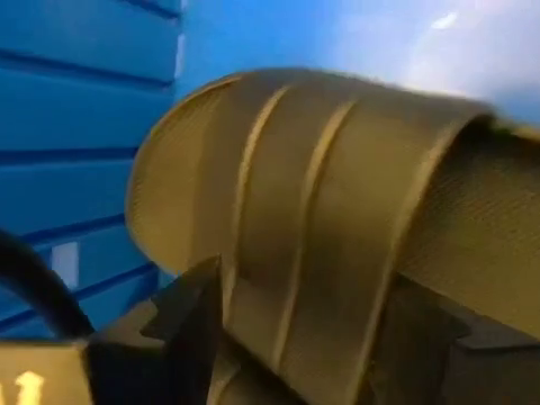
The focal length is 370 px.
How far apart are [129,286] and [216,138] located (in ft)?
0.34

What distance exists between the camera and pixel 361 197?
8.6 centimetres

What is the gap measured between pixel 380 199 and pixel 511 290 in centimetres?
4.8

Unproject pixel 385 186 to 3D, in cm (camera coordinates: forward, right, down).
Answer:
(8.2, 2.6, -0.4)

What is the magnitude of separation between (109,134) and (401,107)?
4.67 inches

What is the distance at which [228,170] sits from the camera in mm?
114

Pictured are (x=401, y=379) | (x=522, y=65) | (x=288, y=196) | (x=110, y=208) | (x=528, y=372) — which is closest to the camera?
(x=528, y=372)

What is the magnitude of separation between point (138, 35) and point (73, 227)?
0.282 feet

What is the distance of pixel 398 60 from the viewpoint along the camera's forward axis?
133 millimetres

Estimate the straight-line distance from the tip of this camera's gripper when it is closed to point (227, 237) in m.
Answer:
0.02

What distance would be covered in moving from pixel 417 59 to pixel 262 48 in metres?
0.06

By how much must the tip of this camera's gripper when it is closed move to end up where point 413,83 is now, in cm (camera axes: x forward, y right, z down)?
(2.3, 4.7, -6.3)

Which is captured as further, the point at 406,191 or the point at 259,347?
the point at 259,347

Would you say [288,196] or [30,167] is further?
[30,167]

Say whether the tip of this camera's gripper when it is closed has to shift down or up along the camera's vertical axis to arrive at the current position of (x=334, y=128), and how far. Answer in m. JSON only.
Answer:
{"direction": "up", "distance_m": 0.038}

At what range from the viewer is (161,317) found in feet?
0.21

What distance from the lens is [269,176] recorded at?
0.334 feet

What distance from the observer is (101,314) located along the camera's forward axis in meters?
0.17

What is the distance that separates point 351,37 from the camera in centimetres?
13.9

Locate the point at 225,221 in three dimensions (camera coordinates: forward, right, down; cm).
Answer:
(11.4, -1.4, 0.6)

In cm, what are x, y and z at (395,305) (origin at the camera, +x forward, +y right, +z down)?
(7.7, 2.6, 2.1)

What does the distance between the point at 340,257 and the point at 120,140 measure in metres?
0.12

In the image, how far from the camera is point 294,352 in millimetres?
104

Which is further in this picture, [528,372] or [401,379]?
[401,379]

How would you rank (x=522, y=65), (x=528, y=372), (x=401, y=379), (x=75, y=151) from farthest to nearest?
(x=75, y=151), (x=522, y=65), (x=401, y=379), (x=528, y=372)

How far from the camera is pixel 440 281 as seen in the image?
4.14 inches

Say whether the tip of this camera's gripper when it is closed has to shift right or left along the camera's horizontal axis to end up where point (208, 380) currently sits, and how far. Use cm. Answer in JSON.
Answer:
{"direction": "left", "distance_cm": 1.9}
